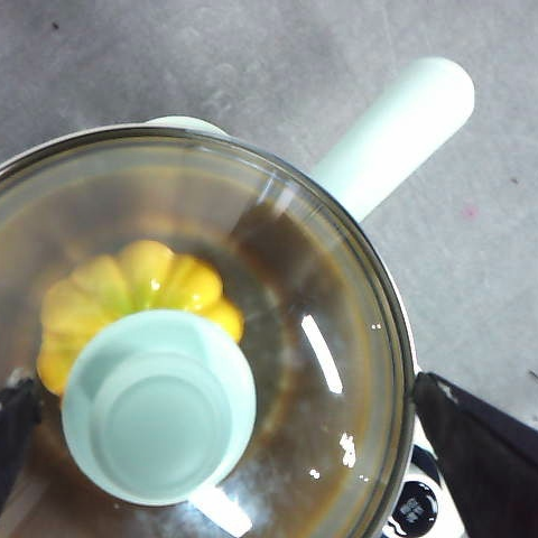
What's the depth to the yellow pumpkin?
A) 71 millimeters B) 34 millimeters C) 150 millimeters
C
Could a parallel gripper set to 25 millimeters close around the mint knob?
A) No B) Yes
A
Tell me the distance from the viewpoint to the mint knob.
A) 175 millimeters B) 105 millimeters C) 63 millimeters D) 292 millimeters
B
